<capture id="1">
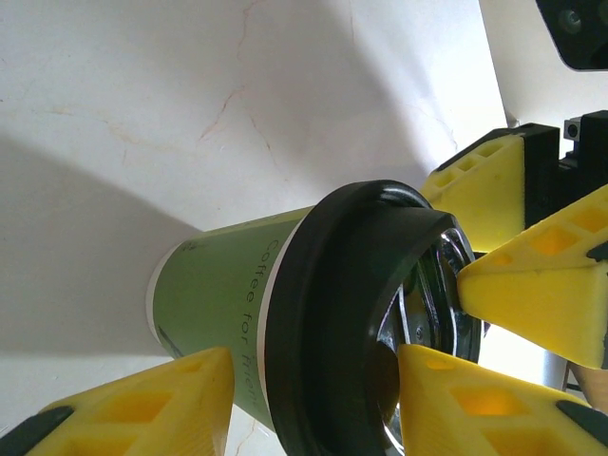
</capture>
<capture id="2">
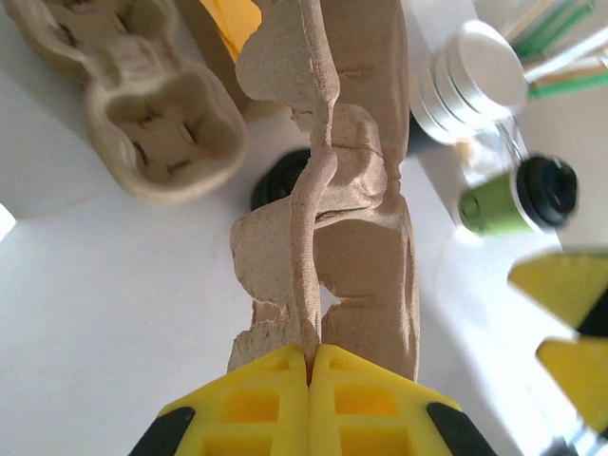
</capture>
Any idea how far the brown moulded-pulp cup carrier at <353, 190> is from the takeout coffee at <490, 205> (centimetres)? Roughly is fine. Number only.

37

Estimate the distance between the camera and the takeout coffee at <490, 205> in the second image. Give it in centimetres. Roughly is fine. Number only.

44

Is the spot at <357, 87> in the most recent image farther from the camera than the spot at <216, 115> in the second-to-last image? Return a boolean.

False

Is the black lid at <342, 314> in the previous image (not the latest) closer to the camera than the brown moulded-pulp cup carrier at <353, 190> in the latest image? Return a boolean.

True

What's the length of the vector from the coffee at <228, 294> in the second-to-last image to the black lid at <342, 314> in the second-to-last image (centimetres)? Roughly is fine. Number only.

4

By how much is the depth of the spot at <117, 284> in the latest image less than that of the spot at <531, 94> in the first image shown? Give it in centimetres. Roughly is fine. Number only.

27

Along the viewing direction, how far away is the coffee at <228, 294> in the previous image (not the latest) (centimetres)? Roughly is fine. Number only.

11

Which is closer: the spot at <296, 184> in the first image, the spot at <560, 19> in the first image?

spot at <560, 19> in the first image

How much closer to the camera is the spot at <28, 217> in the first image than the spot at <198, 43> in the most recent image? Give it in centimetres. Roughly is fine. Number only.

22

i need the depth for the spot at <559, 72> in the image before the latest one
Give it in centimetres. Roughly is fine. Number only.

53

